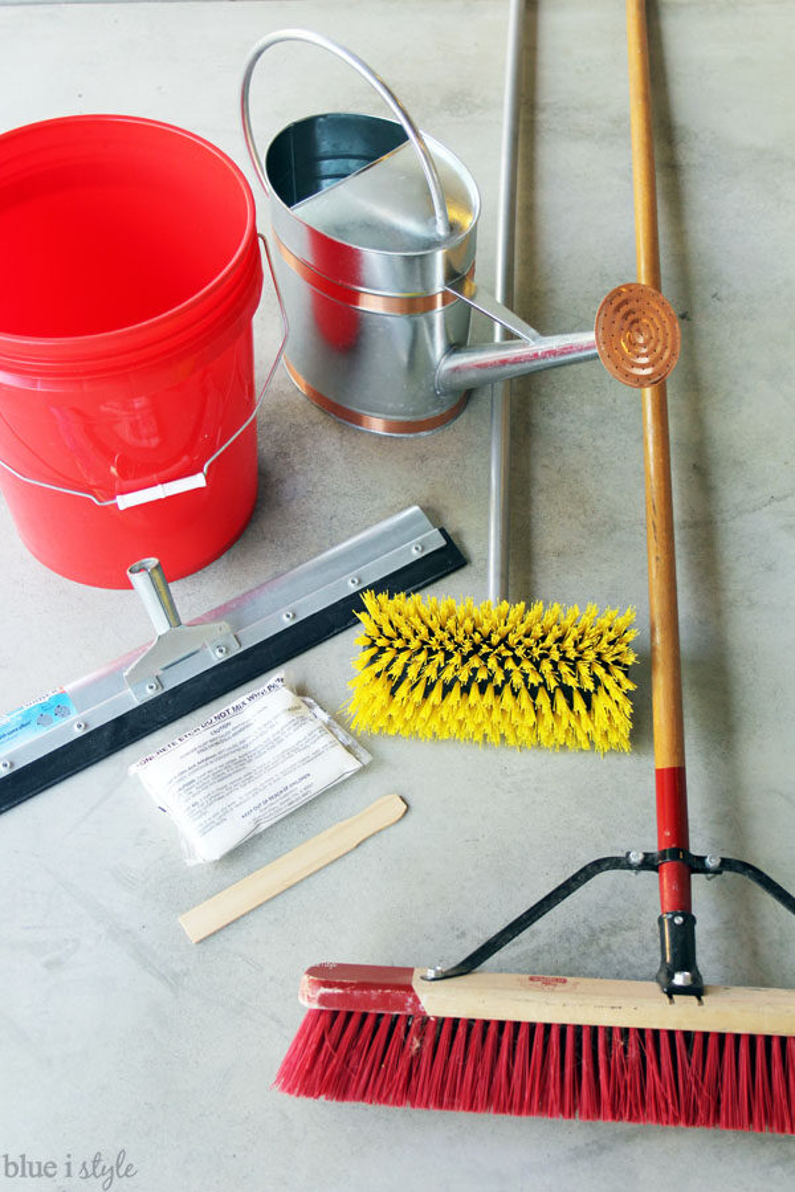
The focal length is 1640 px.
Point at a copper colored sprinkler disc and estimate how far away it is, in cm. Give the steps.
Pixel: (637, 335)
Edge pixels: (627, 282), (647, 387)
Span in pixels = √((647 - 627)² + (387 - 282)²) = 107 px
True span ≈ 8.3 cm
Depth = focal length × true span / span in pixels = 1640 × 8.3 / 107 = 127.2 cm
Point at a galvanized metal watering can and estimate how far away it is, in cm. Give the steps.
Pixel: (408, 272)
Edge pixels: (241, 109), (651, 383)
Span in pixels = √((651 - 241)² + (383 - 109)²) = 493 px
True span ≈ 44.6 cm
Depth = focal length × true span / span in pixels = 1640 × 44.6 / 493 = 148.4 cm
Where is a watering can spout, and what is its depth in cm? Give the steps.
Pixel: (611, 339)
Edge pixels: (441, 358), (677, 331)
Span in pixels = √((677 - 441)² + (358 - 331)²) = 238 px
True span ≈ 18.6 cm
Depth = focal length × true span / span in pixels = 1640 × 18.6 / 238 = 128.2 cm
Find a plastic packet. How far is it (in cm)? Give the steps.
Pixel: (247, 767)
Edge pixels: (162, 807), (337, 725)
Span in pixels = √((337 - 162)² + (807 - 725)²) = 193 px
True span ≈ 16.3 cm
Depth = focal length × true span / span in pixels = 1640 × 16.3 / 193 = 138.5 cm
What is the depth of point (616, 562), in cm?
152.7
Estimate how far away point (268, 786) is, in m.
1.377
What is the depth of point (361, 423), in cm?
162.1
